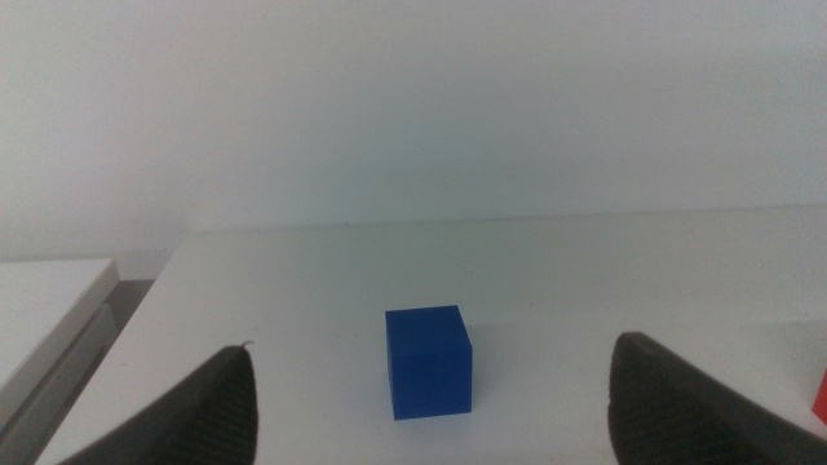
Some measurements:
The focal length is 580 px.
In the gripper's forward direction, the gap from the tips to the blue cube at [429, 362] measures 20.0 cm.
